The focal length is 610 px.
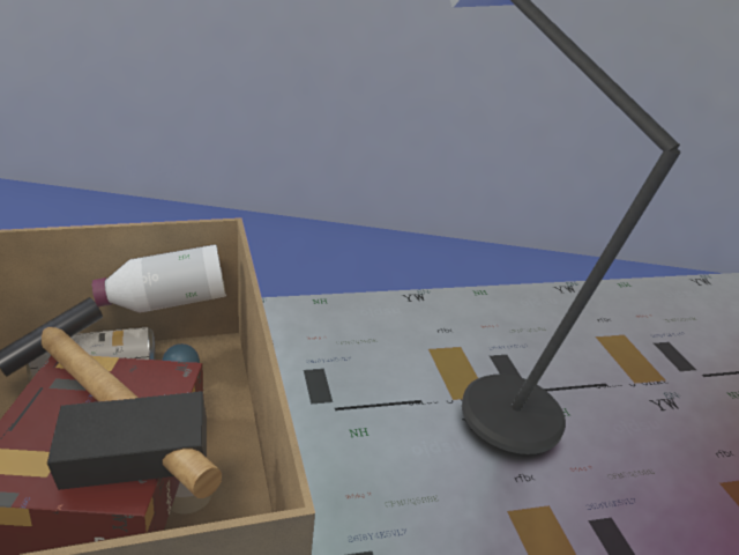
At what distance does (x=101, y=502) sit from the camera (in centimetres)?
44.9

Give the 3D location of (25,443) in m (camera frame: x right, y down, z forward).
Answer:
(-0.288, 0.139, 0.495)

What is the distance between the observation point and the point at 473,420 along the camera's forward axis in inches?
27.27

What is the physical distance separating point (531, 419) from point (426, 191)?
229.8cm

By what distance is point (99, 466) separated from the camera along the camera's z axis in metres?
0.447

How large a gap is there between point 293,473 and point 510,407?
355 millimetres

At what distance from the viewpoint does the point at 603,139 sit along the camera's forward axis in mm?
2727

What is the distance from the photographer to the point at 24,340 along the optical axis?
0.600 meters

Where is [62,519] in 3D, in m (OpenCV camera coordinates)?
(-0.229, 0.181, 0.443)

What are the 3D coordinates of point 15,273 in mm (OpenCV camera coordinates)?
(-393, -4, 655)

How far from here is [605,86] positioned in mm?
520

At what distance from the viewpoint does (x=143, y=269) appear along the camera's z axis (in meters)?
0.630

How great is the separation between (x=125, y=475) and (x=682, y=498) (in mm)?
554

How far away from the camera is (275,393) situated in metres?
0.494

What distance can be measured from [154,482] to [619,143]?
2690 mm

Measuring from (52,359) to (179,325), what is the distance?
176 millimetres

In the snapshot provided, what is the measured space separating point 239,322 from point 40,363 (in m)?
0.232

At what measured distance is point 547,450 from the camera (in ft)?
2.238
